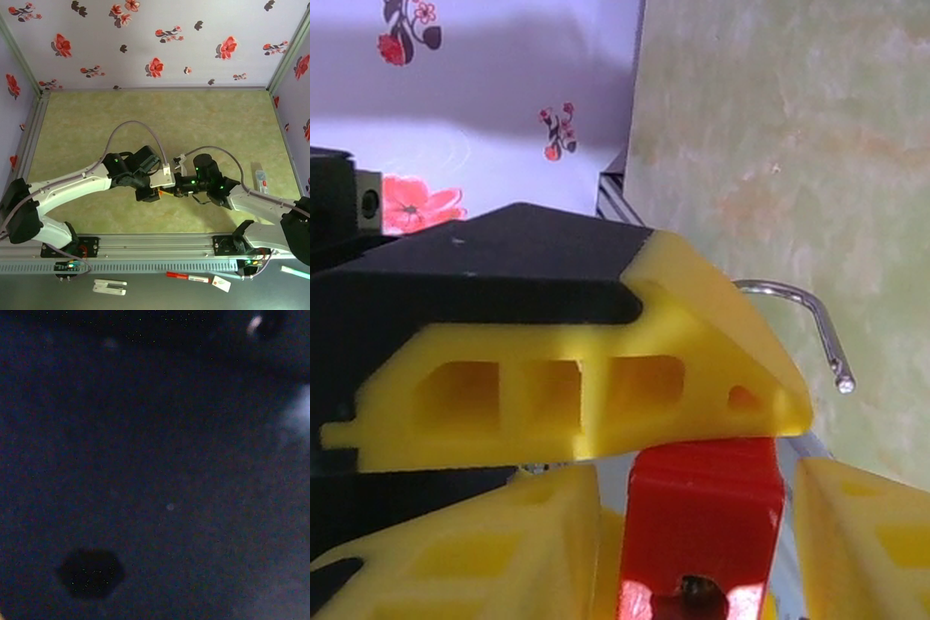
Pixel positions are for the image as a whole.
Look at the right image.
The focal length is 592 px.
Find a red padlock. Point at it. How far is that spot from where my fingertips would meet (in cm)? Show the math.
Where the fingertips would meet: at (697, 488), depth ≈ 9.3 cm
Red padlock: at (702, 552), depth ≈ 7.7 cm
Forward = object depth - fingertip depth = 7.7 - 9.3 = -1.6 cm
Right of the fingertips ≈ 0.0 cm
Down from the fingertips ≈ 0.2 cm
Straight-line distance = sqrt(forward^2 + right^2 + down^2) = sqrt((-1.6)^2 + 0.0^2 + 0.2^2) = 1.6 cm
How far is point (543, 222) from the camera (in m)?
0.102
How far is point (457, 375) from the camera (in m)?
0.077
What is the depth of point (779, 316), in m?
0.336
